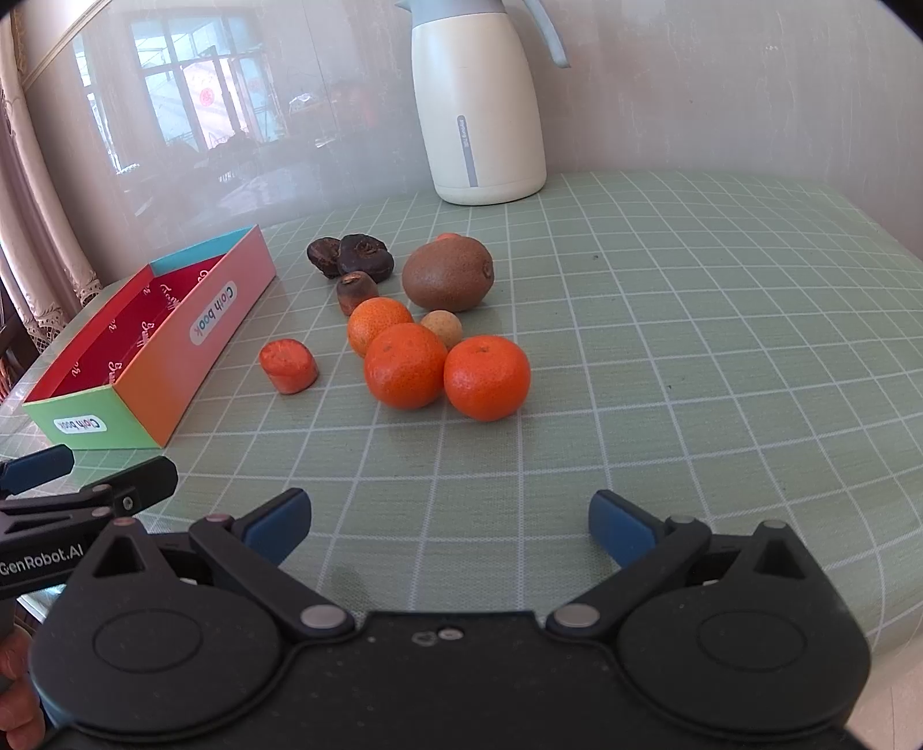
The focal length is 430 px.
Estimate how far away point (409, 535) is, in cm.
16.5
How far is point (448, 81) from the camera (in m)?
0.339
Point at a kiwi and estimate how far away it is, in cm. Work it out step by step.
Location: (447, 274)
Edge pixels: (402, 274), (494, 274)
Size in pixels = 494 - 402 = 92 px
Physical size ≈ 5.8 cm
Depth = focal length · physical size / size in pixels = 430 · 5.8 / 92 = 27.1 cm
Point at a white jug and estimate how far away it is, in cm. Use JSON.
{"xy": [472, 79], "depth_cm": 33.3}
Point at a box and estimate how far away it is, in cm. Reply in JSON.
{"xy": [120, 386], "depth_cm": 20.0}
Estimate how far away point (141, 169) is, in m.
0.517
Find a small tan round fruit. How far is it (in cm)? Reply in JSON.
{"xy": [447, 323], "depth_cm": 23.4}
